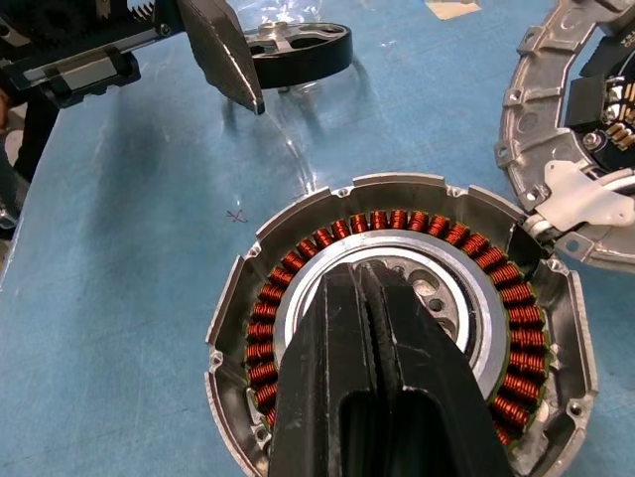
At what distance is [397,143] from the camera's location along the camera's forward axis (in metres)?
0.185

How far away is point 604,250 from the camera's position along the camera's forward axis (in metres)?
0.089

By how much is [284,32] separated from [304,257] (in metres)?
0.143

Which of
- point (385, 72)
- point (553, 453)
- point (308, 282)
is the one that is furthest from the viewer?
point (385, 72)

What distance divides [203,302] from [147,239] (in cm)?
5.0

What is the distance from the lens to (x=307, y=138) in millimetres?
201

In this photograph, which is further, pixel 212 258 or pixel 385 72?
pixel 385 72

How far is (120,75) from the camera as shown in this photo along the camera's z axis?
15.8 centimetres

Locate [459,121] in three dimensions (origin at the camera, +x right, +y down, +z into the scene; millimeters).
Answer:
(70, -57, 185)

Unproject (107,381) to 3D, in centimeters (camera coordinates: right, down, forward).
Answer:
(-7.6, 5.2, 14.6)

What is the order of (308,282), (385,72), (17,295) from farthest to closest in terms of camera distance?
1. (385,72)
2. (17,295)
3. (308,282)

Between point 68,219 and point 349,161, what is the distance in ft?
0.491

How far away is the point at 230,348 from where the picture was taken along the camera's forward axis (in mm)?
112

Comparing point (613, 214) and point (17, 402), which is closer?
point (613, 214)

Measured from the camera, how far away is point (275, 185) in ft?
0.612

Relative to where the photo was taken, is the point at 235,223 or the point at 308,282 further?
the point at 235,223

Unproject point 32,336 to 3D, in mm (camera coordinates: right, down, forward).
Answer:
(-119, 40, 165)

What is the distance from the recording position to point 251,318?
0.118m

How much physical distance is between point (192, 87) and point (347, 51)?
0.112 meters

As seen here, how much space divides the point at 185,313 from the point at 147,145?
0.121m

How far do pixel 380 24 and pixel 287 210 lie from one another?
0.621 feet

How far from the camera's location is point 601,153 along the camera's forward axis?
0.097 metres

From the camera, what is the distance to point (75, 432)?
0.137 meters
